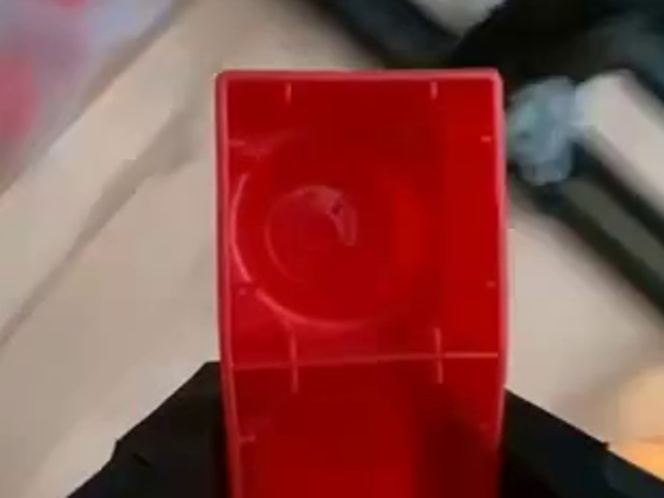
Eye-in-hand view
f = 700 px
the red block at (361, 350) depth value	0.075 meters
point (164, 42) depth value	0.395 meters
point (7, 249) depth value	0.312 meters
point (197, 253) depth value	0.359 meters
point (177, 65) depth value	0.393 meters
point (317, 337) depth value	0.075 meters
